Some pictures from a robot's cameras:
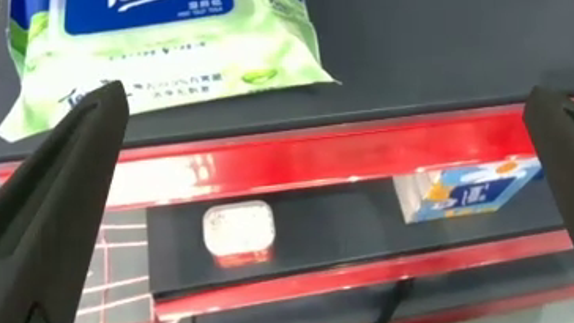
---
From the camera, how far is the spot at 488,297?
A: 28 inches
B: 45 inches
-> B
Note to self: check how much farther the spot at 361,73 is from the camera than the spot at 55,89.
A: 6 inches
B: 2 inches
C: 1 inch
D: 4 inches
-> B
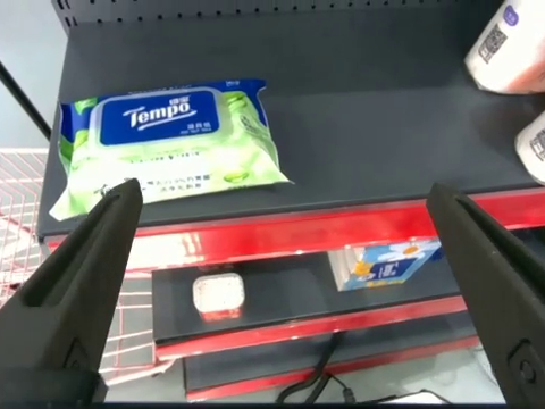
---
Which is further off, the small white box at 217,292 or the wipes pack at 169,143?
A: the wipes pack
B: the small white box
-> B
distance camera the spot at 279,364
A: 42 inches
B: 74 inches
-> A
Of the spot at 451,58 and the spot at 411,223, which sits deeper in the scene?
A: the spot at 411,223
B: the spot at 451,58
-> B
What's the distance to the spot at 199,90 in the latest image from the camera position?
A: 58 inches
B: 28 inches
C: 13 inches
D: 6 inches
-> C
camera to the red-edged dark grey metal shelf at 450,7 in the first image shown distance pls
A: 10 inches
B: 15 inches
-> B
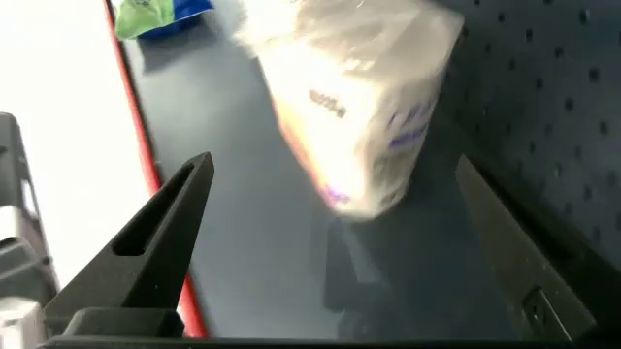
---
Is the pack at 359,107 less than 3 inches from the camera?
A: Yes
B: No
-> B
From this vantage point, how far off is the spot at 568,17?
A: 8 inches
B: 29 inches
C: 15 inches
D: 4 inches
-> A
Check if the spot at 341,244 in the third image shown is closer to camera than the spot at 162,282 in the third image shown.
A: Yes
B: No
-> B
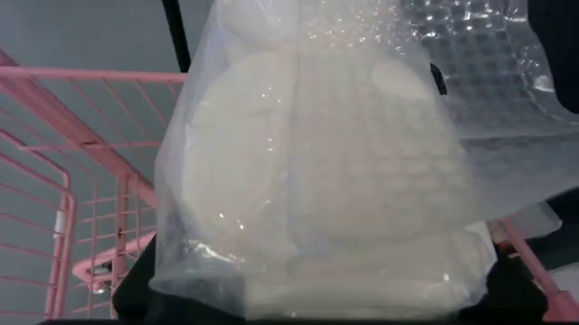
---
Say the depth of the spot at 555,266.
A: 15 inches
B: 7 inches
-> A
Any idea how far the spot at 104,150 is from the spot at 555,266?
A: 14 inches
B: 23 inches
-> B
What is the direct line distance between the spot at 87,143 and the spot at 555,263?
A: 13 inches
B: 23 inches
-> B
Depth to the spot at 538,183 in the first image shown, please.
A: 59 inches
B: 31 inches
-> B
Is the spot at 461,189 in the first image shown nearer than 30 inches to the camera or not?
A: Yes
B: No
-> A
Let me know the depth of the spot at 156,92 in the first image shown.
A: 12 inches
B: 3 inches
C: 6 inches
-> A
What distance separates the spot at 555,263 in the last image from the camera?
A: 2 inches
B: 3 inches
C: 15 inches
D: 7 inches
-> C
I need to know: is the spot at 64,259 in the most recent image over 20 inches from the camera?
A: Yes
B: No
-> B
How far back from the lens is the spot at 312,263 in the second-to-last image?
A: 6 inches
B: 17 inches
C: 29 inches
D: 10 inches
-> D
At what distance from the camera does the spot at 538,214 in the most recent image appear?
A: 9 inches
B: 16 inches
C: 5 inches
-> B
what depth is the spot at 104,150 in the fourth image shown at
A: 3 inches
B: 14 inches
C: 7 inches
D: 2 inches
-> B
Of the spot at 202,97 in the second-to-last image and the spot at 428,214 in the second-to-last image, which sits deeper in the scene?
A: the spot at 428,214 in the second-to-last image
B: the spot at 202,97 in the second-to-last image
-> B
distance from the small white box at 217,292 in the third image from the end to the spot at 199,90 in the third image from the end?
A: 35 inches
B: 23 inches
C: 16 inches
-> C
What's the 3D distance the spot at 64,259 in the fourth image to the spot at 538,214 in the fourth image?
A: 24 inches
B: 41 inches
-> A
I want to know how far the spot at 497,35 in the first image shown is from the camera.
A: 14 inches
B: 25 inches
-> A
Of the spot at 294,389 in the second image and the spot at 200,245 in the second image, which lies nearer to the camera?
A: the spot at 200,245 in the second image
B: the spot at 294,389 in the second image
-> A
